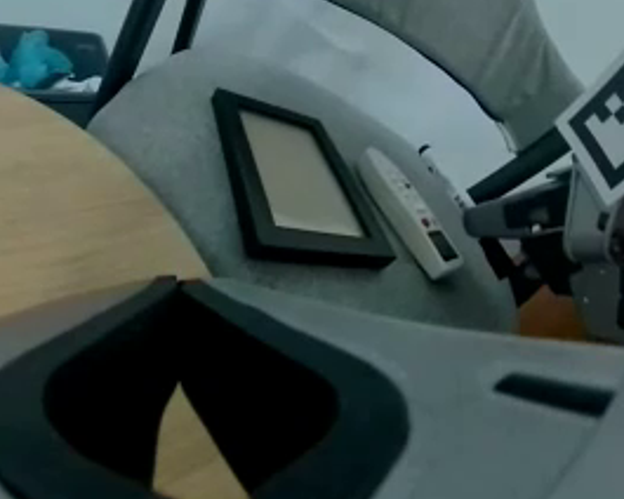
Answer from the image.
Query: Which one is deeper in the image, the point at (x=161, y=243) or the point at (x=453, y=137)? Return JSON.
Result: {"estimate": "point at (x=453, y=137)"}
Query: Which is farther out, the point at (x=340, y=358) or the point at (x=271, y=34)? Return JSON.
Result: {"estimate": "point at (x=271, y=34)"}
Query: What's the depth to the point at (x=380, y=161)? (Unit: m) A rough figure will do. Return JSON.
Result: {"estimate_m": 0.33}
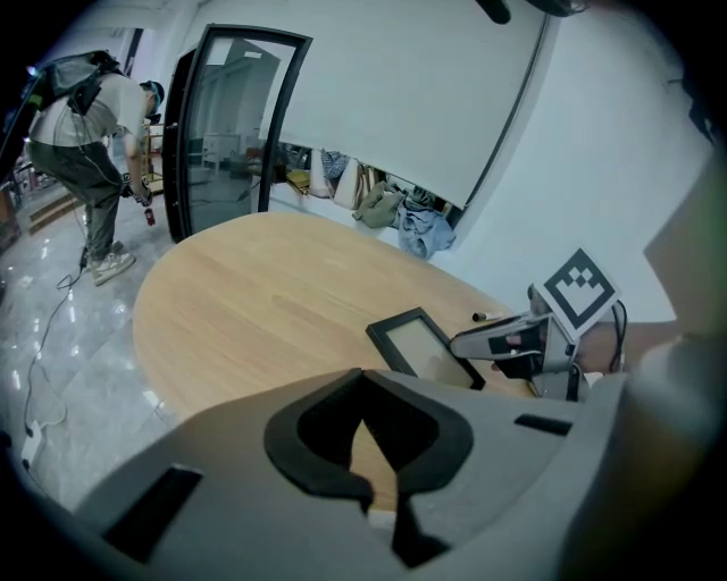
Query: Which one is deeper in the image, the point at (x=503, y=203) or the point at (x=239, y=295)? Return JSON.
Result: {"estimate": "point at (x=503, y=203)"}
Query: Which is farther out, the point at (x=327, y=358) or the point at (x=416, y=319)? Return JSON.
Result: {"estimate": "point at (x=416, y=319)"}
Query: What's the depth to the point at (x=351, y=327)? (Unit: m) A rough figure will do. Return JSON.
Result: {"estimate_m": 0.21}
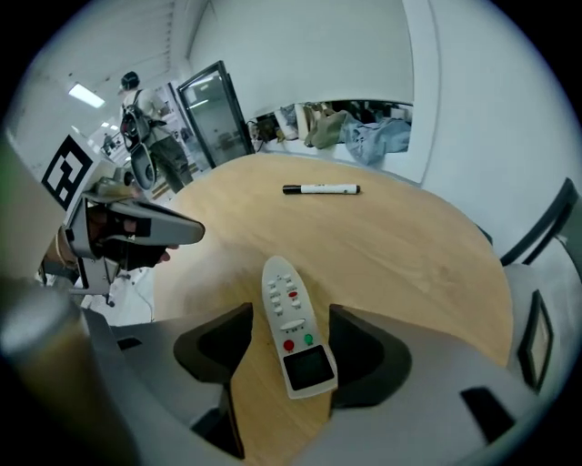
Query: Which one is deeper in the image, the point at (x=413, y=260) or the point at (x=372, y=203)? Return JSON.
Result: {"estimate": "point at (x=372, y=203)"}
Query: Which is farther out, the point at (x=250, y=288) or the point at (x=287, y=210)? Return JSON.
Result: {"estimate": "point at (x=287, y=210)"}
Query: What's the depth to the point at (x=271, y=213)? (Unit: m) A rough figure will do. Return JSON.
Result: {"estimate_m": 0.24}
